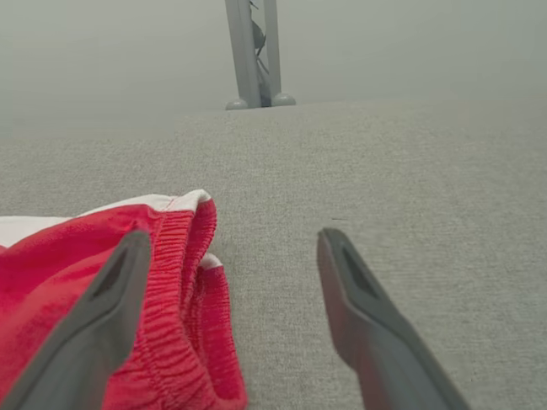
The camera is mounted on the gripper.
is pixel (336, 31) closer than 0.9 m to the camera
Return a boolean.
True
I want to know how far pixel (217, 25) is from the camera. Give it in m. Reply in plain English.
Roughly 0.606 m from the viewpoint.
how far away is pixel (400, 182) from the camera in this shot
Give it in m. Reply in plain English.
Close to 0.276 m.
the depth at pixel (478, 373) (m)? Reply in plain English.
0.175 m from the camera.
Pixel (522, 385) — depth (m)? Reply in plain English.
I'd say 0.172 m.
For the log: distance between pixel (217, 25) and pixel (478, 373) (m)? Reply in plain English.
Approximately 0.568 m.
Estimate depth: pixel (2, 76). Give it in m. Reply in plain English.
It's about 0.635 m away.
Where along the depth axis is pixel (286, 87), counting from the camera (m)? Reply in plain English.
The camera is 0.678 m from pixel (286, 87).
